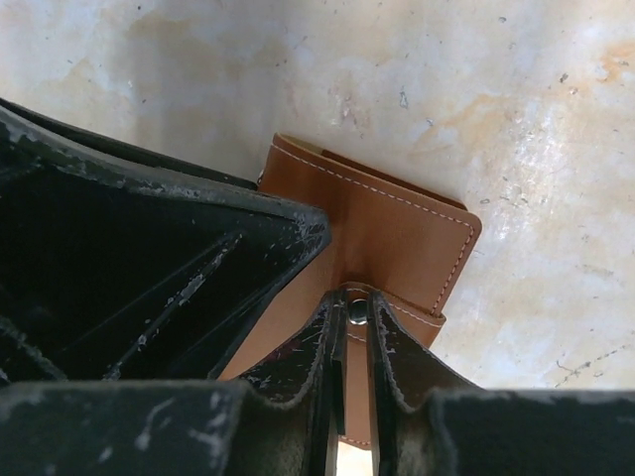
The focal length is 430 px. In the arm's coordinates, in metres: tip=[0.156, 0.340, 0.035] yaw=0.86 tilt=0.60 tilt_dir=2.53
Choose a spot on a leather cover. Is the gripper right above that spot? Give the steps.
Leather cover: pixel (406, 232)
Spot straight below the gripper: (360, 277)
Gap right in the image ≈ 0.017 m
Gap up in the image ≈ 0.022 m
Image right, in the arm's axes = (cos(yaw), sin(yaw)) = (cos(0.86), sin(0.86)) = (0.652, 0.758)
Image up, in the arm's axes = (-sin(yaw), cos(yaw)) = (-0.758, 0.652)
Move = gap right × image right + gap up × image up = 0.017 × (0.652, 0.758) + 0.022 × (-0.758, 0.652) = (-0.006, 0.027) m
New position = tip + move = (0.156, 0.340) + (-0.006, 0.027) = (0.150, 0.367) m
Distance to move = √((-0.006)² + 0.027²) = 0.028 m
Lined up (within 0.02 m)? 0.028 ≥ 0.02, so no
